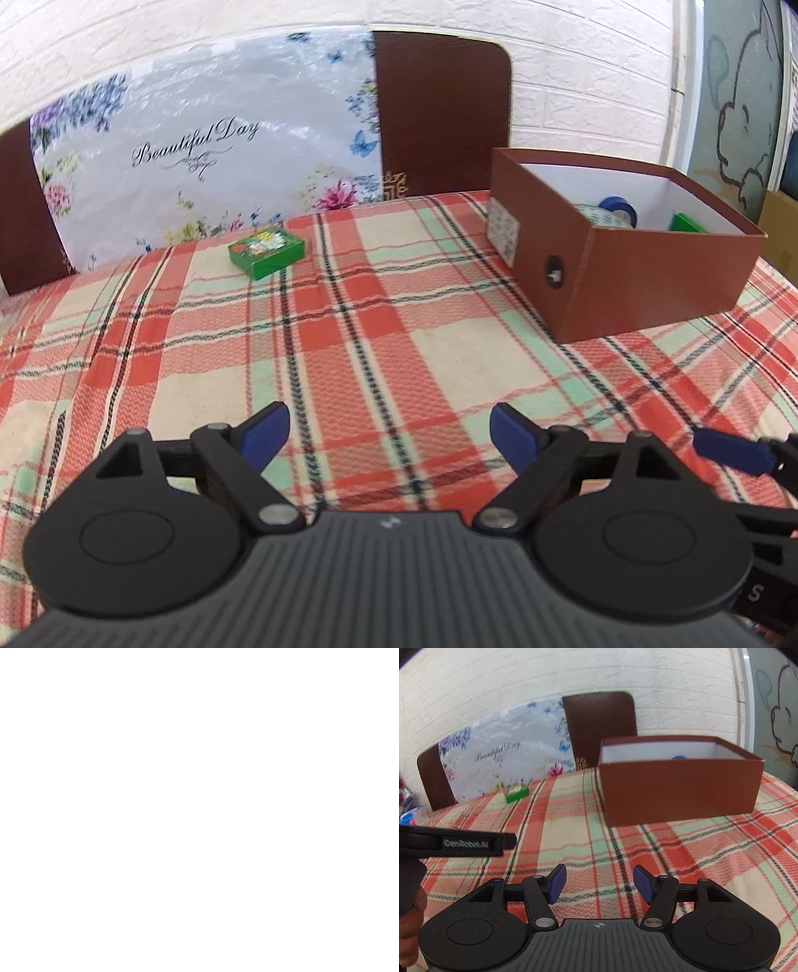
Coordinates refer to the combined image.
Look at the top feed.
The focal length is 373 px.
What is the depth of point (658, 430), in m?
0.20
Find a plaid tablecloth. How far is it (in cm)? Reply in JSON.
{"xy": [350, 339], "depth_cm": 27.7}
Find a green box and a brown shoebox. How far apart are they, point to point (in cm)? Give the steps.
Green box: at (267, 250), depth: about 35.1 cm
Brown shoebox: at (624, 259), depth: about 22.1 cm
Difference in the image plane: about 28.6 cm
Depth difference = 35.1 - 22.1 = 13.0 cm
Straight-line distance = sqrt(difference in the image plane^2 + depth difference^2) = sqrt(28.6^2 + 13.0^2) = 31.4 cm
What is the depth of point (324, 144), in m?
0.43
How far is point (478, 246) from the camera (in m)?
0.39
